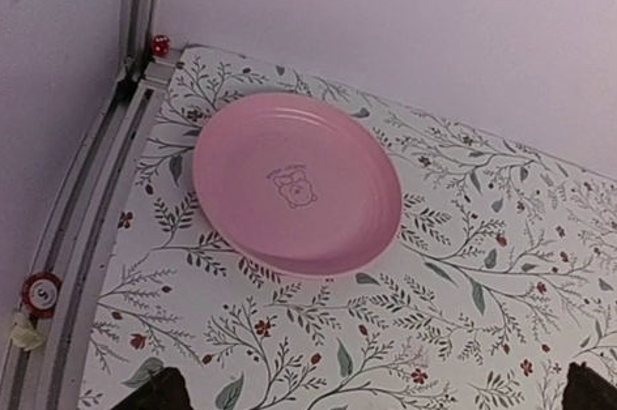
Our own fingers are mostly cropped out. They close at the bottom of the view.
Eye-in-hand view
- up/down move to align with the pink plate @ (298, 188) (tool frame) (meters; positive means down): 0.101
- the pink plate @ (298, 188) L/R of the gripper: left
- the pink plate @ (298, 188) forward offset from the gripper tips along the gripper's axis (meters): 0.299
